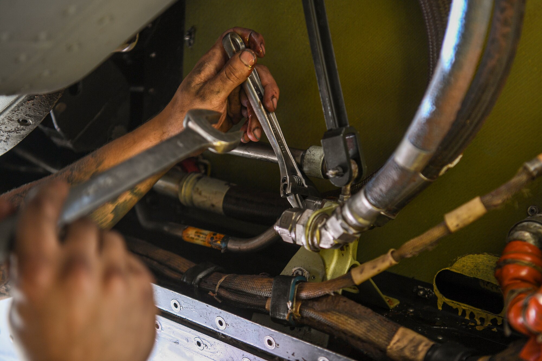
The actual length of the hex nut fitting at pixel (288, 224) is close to 0.036 meters.
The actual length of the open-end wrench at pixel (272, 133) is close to 0.236 meters.
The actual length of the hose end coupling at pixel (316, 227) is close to 0.086 meters.
